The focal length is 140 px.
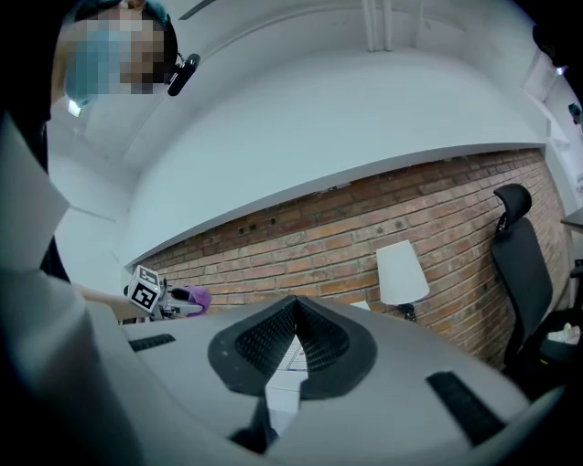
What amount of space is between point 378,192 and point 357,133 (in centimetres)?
26.7

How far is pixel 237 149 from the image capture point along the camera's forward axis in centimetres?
68.9

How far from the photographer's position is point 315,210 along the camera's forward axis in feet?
2.011

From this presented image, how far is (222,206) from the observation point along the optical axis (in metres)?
0.624

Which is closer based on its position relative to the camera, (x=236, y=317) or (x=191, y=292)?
(x=236, y=317)

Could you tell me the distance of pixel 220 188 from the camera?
2.167ft

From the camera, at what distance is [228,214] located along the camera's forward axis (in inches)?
24.79

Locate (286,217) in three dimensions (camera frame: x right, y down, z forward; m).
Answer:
(-0.026, -0.076, 0.656)

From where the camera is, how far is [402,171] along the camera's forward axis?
1.655 feet

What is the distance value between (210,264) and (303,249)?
1.894 ft

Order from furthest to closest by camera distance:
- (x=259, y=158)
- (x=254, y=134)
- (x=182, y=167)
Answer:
(x=182, y=167) → (x=254, y=134) → (x=259, y=158)

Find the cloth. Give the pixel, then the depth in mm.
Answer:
[203,297], 327 mm

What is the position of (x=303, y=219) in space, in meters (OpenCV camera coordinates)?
(0.054, -0.060, 0.624)

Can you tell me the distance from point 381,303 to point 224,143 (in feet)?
3.919

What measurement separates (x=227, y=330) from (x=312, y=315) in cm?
5.1

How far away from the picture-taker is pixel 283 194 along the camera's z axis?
55.5 centimetres

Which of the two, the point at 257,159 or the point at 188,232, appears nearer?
the point at 257,159

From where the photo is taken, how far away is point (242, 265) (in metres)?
0.688
